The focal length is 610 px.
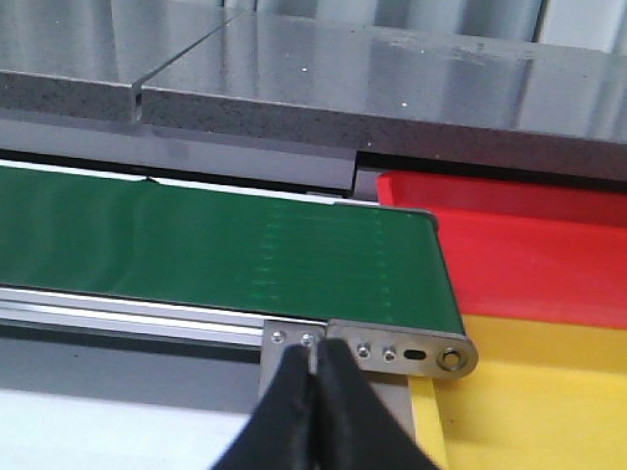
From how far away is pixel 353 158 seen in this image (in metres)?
0.633

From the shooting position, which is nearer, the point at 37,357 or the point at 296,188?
the point at 37,357

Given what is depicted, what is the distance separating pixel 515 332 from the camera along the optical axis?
41.3 centimetres

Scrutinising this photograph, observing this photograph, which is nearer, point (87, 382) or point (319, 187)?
point (87, 382)

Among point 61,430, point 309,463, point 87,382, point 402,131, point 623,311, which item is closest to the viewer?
point 309,463

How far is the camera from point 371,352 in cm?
32.6

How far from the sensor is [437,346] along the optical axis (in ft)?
1.061

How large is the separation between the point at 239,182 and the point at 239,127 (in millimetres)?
70

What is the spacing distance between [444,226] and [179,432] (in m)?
0.348

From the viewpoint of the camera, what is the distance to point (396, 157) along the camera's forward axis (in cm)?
63.2

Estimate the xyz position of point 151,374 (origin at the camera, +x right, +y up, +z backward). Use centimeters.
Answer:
(-10.0, -8.6, -37.8)

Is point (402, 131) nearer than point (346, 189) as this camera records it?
Yes

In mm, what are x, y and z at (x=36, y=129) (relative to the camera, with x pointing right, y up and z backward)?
(-288, 109, -638)

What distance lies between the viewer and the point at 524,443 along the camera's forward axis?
35.3 cm

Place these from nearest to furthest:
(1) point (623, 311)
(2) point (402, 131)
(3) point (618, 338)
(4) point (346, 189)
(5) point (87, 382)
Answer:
1. (5) point (87, 382)
2. (3) point (618, 338)
3. (1) point (623, 311)
4. (2) point (402, 131)
5. (4) point (346, 189)

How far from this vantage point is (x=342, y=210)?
0.449 m

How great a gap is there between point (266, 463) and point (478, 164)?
565 mm

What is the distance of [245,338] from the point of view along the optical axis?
1.088 ft

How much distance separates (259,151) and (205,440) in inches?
14.11

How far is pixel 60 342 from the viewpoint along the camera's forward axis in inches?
15.62

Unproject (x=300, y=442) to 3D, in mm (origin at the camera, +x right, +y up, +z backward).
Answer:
(-2, -27, -81)

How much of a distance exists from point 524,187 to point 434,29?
0.686 m
